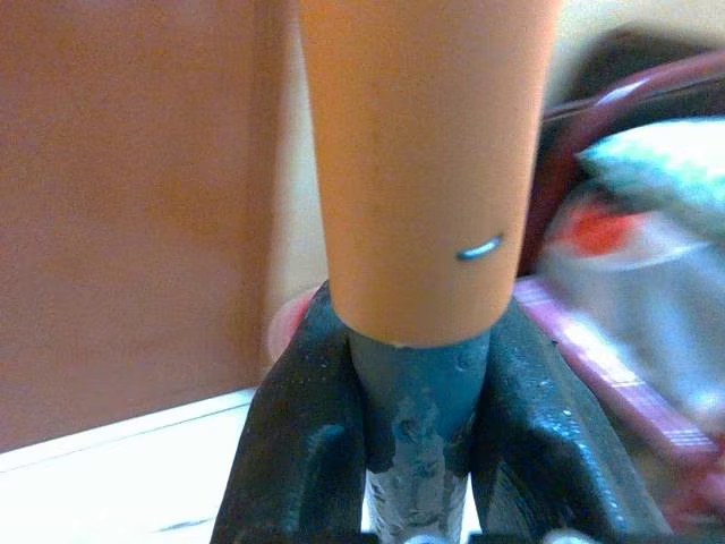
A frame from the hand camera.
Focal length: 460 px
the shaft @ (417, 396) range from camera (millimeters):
63
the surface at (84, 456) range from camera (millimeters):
802
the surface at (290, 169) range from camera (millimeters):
698
